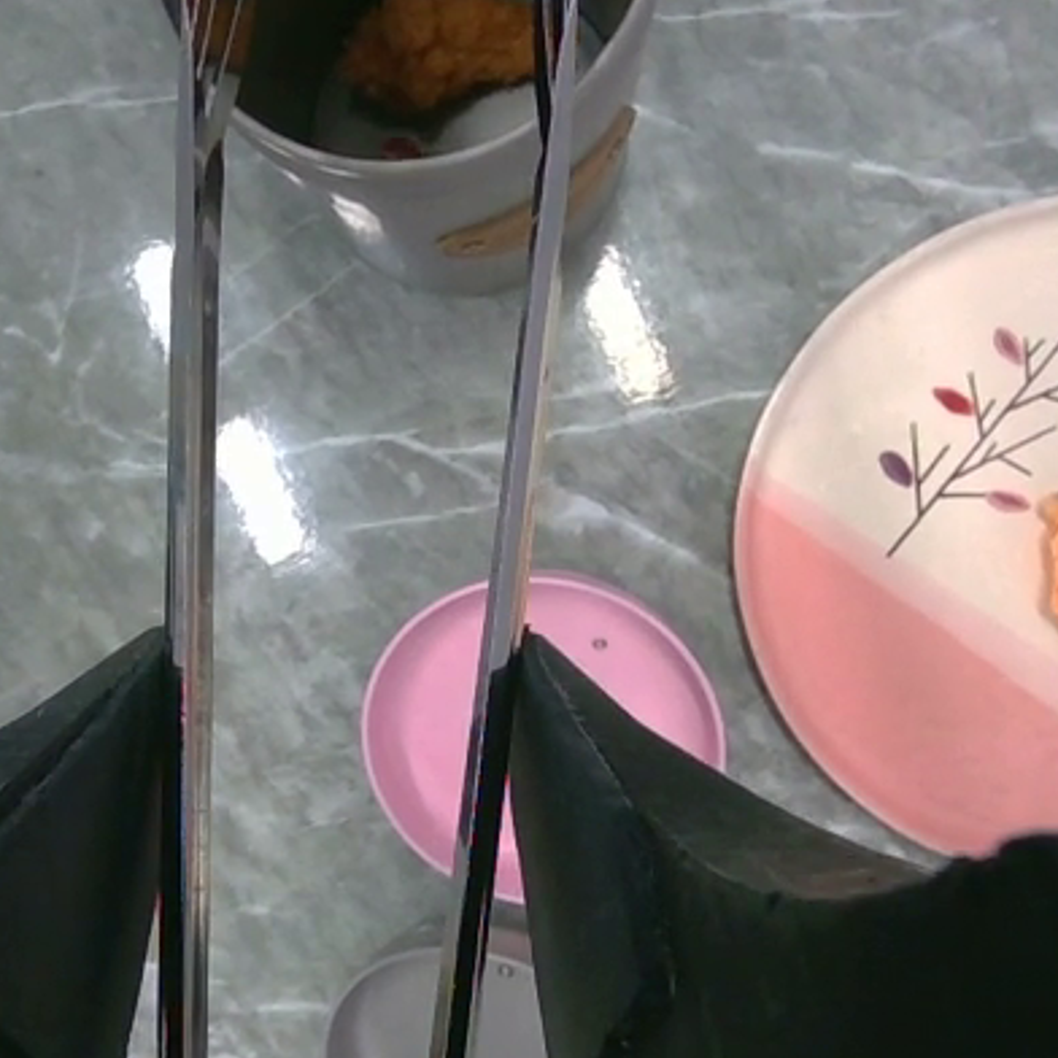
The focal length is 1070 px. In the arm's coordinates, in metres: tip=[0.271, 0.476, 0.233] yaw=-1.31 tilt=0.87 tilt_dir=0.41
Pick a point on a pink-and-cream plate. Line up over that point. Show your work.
Pink-and-cream plate: at (1035, 357)
Spot straight below the gripper: (480, 560)
Offset right in the image ≈ 0.170 m
Offset up in the image ≈ 0.064 m
Image right, in the arm's axes = (cos(yaw), sin(yaw)) = (cos(-1.31), sin(-1.31)) = (0.258, -0.966)
Image up, in the arm's axes = (-sin(yaw), cos(yaw)) = (0.966, 0.258)
Move = offset right × image right + offset up × image up = 0.170 × (0.258, -0.966) + 0.064 × (0.966, 0.258) = (0.106, -0.148) m
New position = tip + move = (0.271, 0.476) + (0.106, -0.148) = (0.377, 0.328) m
Length of the move = √(0.106² + (-0.148)²) = 0.182 m
Lined up already (within 0.02 m)? 0.182 ≥ 0.02, so no
